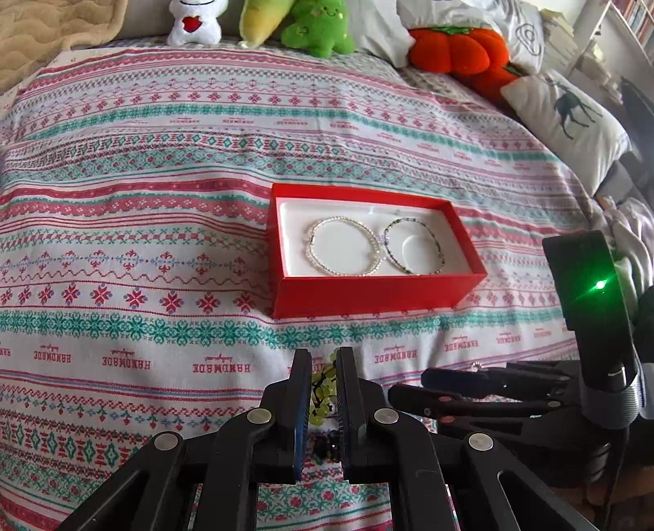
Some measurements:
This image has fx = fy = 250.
Report the depth value at the red box at <367, 291>. -> 222 mm
How far are the red box at <367, 291> and the orange pumpkin cushion at <458, 48> from each other? -> 811 mm
please estimate depth for the spot at pixel <461, 491> -> 54 mm
Which is nearer in depth, the orange pumpkin cushion at <458, 48> or the spot at pixel <113, 470>? -> The spot at pixel <113, 470>
Depth check: which is nearer the camera, the spot at pixel <374, 272> or the spot at pixel <527, 219>? -> The spot at pixel <374, 272>
